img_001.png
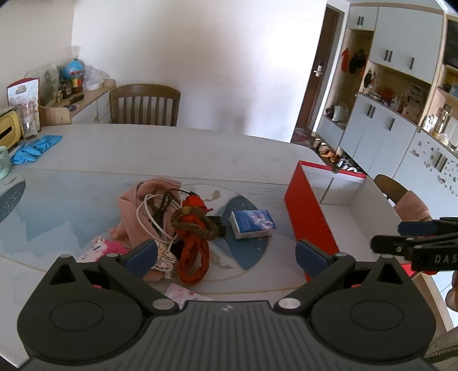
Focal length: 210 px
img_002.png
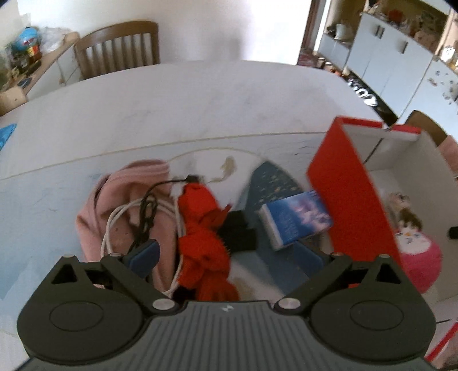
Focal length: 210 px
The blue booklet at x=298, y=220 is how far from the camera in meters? I'd estimate 0.220 m.
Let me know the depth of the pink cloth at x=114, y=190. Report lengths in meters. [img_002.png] Maybe 0.197 m.
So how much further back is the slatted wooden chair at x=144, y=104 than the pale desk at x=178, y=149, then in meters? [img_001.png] 0.574 m farther.
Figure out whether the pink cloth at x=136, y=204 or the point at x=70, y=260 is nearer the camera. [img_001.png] Pretty sure it's the point at x=70, y=260.
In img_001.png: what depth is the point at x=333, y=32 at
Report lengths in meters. It's about 2.175 m away.
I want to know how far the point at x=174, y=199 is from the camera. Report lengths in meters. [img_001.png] The depth is 0.384 m.
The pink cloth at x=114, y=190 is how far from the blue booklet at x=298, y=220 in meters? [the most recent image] About 0.194 m apart.
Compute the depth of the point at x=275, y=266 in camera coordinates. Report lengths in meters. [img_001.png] Roughly 0.346 m.
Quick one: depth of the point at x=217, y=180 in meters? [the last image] Estimated at 0.276 m.
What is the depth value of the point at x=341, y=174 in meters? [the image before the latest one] It's 0.451 m away.
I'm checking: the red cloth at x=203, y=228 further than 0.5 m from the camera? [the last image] no
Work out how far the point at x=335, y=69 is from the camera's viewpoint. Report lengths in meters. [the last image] It's about 2.070 m away.
